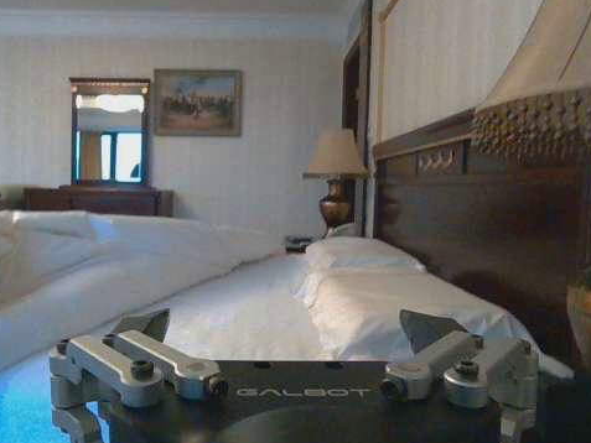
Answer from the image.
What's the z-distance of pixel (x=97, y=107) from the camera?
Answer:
About 427.4 centimetres.
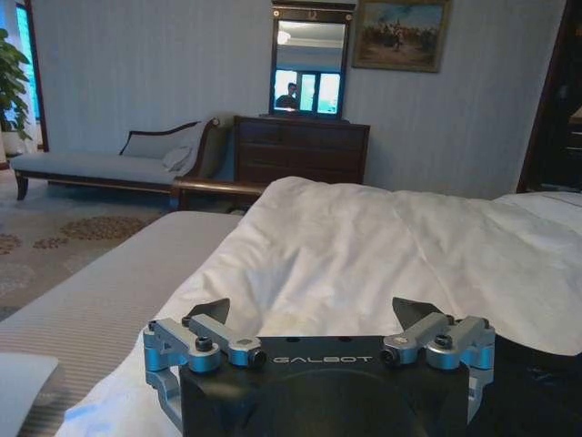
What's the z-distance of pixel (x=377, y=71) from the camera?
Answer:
About 329.6 centimetres.
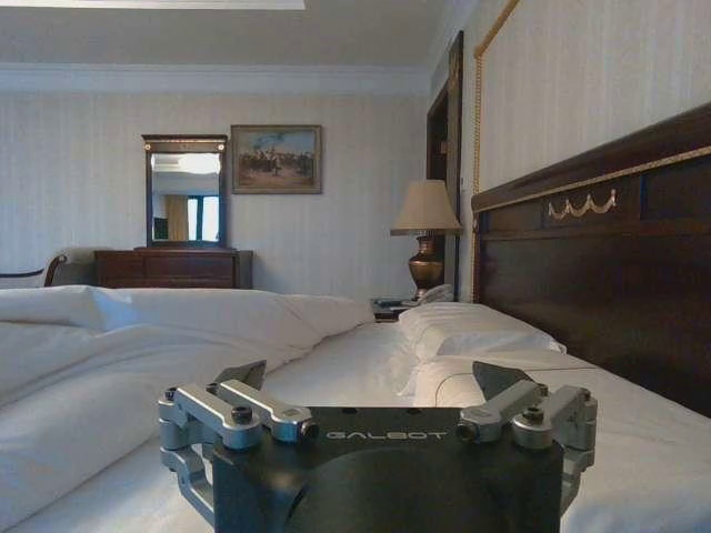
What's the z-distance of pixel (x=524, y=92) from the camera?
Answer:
About 167.4 centimetres.
